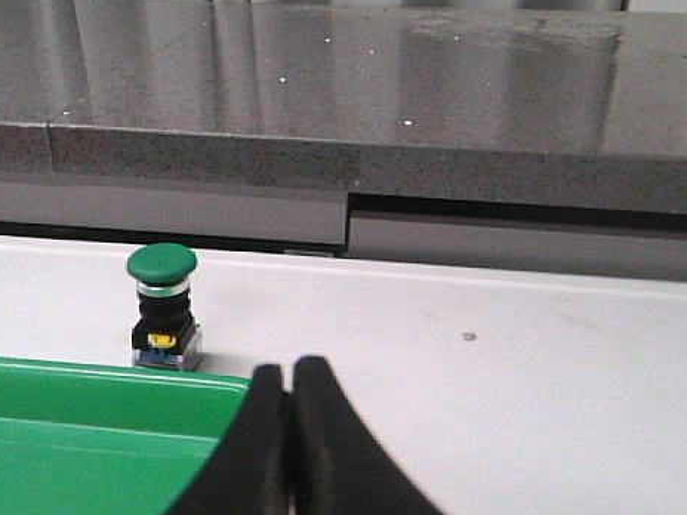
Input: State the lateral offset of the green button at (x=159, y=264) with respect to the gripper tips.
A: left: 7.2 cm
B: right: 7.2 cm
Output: A: left: 7.2 cm
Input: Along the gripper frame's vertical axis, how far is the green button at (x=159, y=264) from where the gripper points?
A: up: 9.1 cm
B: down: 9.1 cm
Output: B: down: 9.1 cm
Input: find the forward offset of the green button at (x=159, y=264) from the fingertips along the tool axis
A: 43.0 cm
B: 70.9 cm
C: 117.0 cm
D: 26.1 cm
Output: D: 26.1 cm
